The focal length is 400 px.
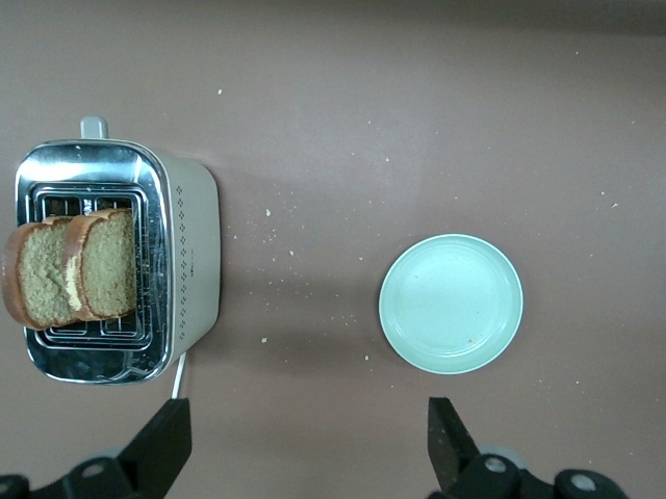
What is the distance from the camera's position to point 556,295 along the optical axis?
0.577 meters

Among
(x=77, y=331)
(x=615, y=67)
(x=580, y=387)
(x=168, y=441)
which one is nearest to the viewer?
(x=168, y=441)

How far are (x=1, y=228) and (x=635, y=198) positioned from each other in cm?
90.4

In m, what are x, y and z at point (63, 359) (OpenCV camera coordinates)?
(-0.277, 0.107, 0.407)

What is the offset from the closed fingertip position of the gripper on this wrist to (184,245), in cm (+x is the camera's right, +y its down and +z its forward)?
(-15.3, -7.1, 26.9)

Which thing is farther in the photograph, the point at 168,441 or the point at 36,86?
the point at 36,86

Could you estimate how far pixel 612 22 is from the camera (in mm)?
533

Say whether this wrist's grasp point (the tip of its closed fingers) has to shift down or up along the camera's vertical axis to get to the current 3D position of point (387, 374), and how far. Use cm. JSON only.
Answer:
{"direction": "down", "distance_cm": 11.6}

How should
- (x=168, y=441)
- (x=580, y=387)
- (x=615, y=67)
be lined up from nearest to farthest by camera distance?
(x=168, y=441) → (x=615, y=67) → (x=580, y=387)

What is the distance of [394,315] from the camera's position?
57.4cm

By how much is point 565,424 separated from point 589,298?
194 millimetres

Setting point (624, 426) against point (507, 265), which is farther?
point (624, 426)

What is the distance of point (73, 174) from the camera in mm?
386

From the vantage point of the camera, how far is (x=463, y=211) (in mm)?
565

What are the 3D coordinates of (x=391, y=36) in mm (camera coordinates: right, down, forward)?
(75, -293, 540)

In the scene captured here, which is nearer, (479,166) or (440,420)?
(440,420)

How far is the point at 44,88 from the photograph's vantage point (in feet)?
1.820

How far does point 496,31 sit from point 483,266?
0.318m

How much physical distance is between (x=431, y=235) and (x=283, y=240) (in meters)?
0.209

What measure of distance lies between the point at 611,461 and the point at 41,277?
2.569 ft

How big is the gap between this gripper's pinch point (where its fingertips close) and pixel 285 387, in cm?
46.0

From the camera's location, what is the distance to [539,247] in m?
0.570

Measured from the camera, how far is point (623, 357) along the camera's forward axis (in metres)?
0.585

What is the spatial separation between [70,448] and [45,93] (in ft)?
1.730

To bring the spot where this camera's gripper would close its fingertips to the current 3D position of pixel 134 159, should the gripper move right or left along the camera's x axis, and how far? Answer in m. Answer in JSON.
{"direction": "left", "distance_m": 0.183}

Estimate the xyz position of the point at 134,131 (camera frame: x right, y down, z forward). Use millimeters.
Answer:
(-282, -171, 560)

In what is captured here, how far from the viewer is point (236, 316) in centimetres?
58.7
